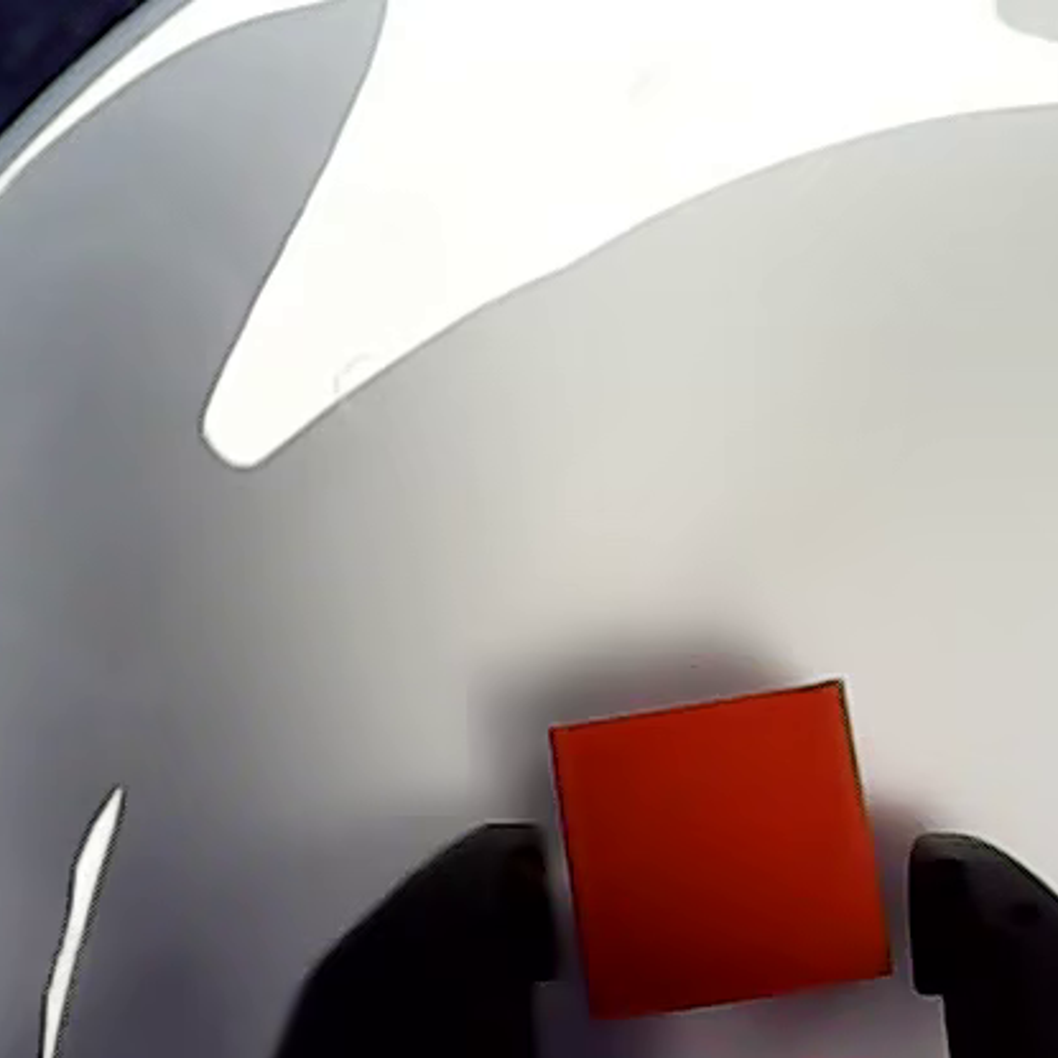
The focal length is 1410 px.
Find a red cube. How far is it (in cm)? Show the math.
Position in the image: (722, 868)
Edge pixels: (573, 877), (867, 828)
Span in pixels = √((867 − 573)² + (877 − 828)²) = 298 px
True span ≈ 2.1 cm
Depth = focal length × true span ÷ span in pixels = 1410 × 2.1 ÷ 298 = 9.9 cm
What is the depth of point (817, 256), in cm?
11.5
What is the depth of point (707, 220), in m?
0.114
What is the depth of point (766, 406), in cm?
11.7
